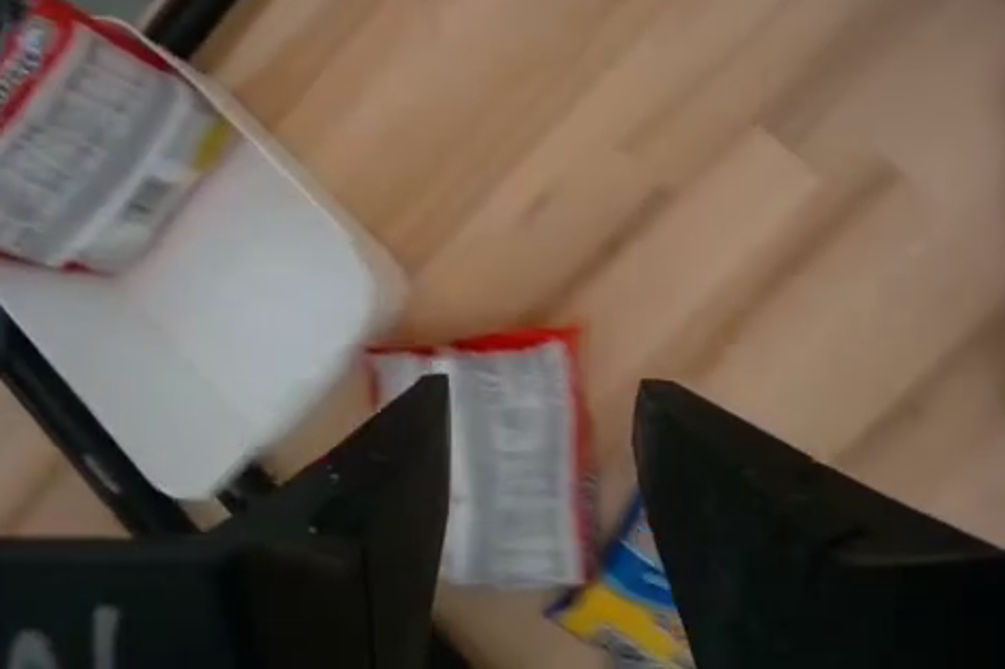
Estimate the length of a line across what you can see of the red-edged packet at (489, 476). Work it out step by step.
Real size ≈ 11.6 cm
Edges: (472, 338), (503, 587)
Size in pixels = √((503 − 472)² + (587 − 338)²) = 251 px
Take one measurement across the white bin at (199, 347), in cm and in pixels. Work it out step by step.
Real size ≈ 14.6 cm
Edges: (73, 390), (303, 172)
Size in pixels = √((303 − 73)² + (390 − 172)²) = 317 px
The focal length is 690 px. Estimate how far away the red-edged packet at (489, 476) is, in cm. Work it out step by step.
Distance from the camera = focal length × real size ÷ size in pixels = 690 × 11.6 ÷ 251 = 31.9 cm
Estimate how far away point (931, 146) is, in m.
0.308
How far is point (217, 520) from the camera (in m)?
0.365
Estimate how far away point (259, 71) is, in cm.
37.3
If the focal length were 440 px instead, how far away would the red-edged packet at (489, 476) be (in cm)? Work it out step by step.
Distance from the camera = focal length × real size ÷ size in pixels = 440 × 11.6 ÷ 251 = 20.3 cm
